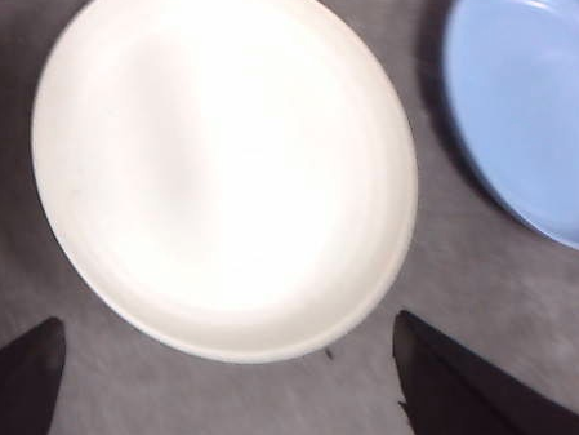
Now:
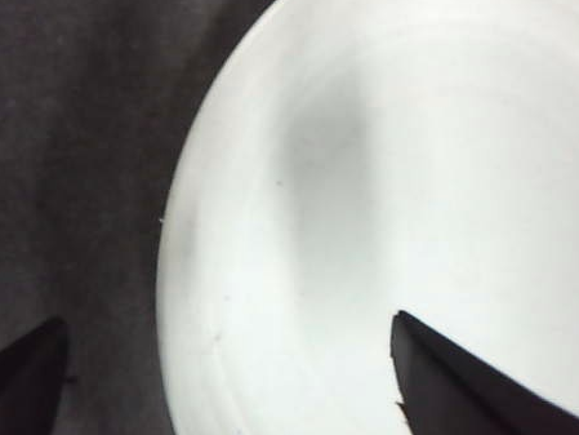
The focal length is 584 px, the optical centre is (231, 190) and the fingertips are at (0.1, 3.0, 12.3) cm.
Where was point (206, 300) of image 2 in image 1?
[68, 162]
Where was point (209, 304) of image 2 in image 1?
[69, 169]
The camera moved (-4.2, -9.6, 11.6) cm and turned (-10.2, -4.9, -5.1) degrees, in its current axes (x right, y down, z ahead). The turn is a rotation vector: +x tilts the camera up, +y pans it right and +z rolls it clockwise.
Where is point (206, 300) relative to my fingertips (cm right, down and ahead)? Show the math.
Match in image 1: (68, 162)
Lens distortion: small
Without the rotation = (68, 162) rotated by (10.2, 4.9, 5.1) degrees = (125, 45)
Parallax in y = 45 - 300 = -255 px
Pixels from centre = 45 - 190 = -145 px
Depth = (focal length · move down - pixels from centre · move ahead) / parallax = (584 · (-9.6) - (-145) · 11.6) / (-255) = (-5606.4 - (-1682)) / (-255) = -3924.4 / (-255) = 15.4 cm
Right of the camera = (x - centre x) · depth / focal length = (206 - 231) · 15.4 / 584 = -0.7 cm
Down from the camera = (y - centre y) · depth / focal length = (300 - 190) · 15.4 / 584 = 2.9 cm
Offset = (right, down, depth) - fingertips = (-0.7, 2.9, 15.4) - (0.1, 3.0, 12.3) = (-0.8, -0.1, 3.1) cm
Would the fingertips close on that exact spot? no
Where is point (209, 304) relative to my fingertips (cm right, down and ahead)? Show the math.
Match in image 1: (69, 169)
Lens distortion: small
Without the rotation = (69, 169) rotated by (10.2, 4.9, 5.1) degrees = (126, 52)
Parallax in y = 52 - 304 = -252 px
Pixels from centre = 52 - 190 = -138 px
Depth = (focal length · move down - pixels from centre · move ahead) / parallax = (584 · (-9.6) - (-138) · 11.6) / (-252) = (-5606.4 - (-1600.8)) / (-252) = -4005.6 / (-252) = 15.9 cm
Right of the camera = (x - centre x) · depth / focal length = (209 - 231) · 15.9 / 584 = -0.6 cm
Down from the camera = (y - centre y) · depth / focal length = (304 - 190) · 15.9 / 584 = 3.1 cm
Offset = (right, down, depth) - fingertips = (-0.6, 3.1, 15.9) - (0.1, 3.0, 12.3) = (-0.7, 0.1, 3.6) cm
Would the fingertips close on that exact spot? no
